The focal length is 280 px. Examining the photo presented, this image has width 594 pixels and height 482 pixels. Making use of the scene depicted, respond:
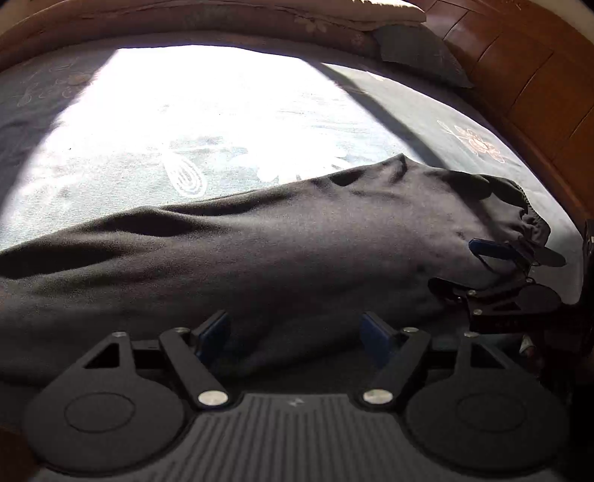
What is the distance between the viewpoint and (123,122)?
0.290 meters

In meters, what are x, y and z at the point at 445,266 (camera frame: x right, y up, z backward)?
(0.153, -0.025, -0.259)

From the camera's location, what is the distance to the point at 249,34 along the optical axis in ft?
2.373

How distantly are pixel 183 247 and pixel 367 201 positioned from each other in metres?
0.182

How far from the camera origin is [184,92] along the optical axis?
368mm

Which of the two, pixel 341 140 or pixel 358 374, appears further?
pixel 341 140

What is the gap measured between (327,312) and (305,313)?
17 millimetres

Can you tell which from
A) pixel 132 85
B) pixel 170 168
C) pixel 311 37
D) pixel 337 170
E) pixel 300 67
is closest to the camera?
pixel 170 168

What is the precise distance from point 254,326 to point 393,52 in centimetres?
102.4

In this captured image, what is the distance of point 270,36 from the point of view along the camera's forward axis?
0.749 metres

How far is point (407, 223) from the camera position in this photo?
27.7 cm

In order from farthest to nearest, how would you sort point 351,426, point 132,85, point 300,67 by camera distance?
point 300,67, point 132,85, point 351,426

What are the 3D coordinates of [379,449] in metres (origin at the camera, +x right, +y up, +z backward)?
(0.016, -0.039, -0.040)

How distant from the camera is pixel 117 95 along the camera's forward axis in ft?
1.097

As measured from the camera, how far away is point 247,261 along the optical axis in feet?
0.662

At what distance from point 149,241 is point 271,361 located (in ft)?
0.407

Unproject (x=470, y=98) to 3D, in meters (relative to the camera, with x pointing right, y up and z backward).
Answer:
(0.702, 0.586, -0.874)

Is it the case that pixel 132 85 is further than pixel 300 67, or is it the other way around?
pixel 300 67

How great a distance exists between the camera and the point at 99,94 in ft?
1.087

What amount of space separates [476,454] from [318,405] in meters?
0.037

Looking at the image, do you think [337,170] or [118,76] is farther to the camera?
[118,76]

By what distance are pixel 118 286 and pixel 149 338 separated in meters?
0.045

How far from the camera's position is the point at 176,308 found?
6.70 inches
